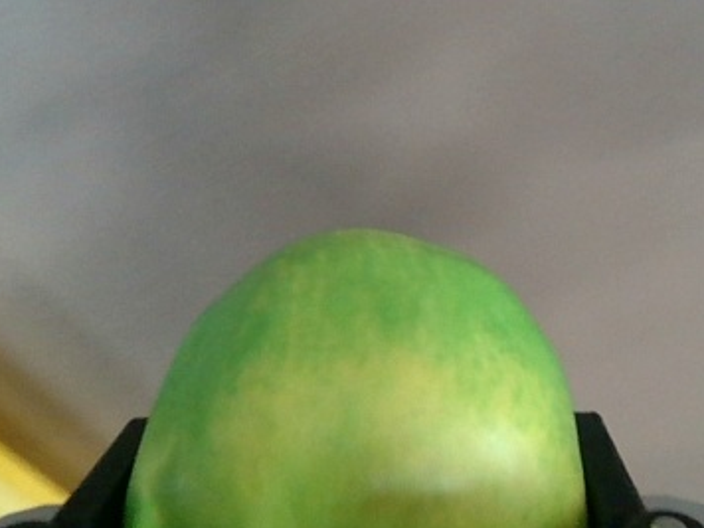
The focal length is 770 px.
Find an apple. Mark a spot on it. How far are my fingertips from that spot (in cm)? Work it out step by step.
Where the fingertips would meet: at (365, 438), depth ≈ 16.4 cm
Apple: at (356, 463), depth ≈ 10.2 cm
Forward = object depth - fingertip depth = 10.2 - 16.4 = -6.2 cm
Right of the fingertips ≈ 0.3 cm
Down from the fingertips ≈ -1.9 cm
Distance = sqrt(forward^2 + right^2 + down^2) = sqrt((-6.2)^2 + 0.3^2 + (-1.9)^2) = 6.5 cm
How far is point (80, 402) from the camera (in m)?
0.323
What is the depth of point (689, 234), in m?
0.279
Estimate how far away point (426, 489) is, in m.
0.102
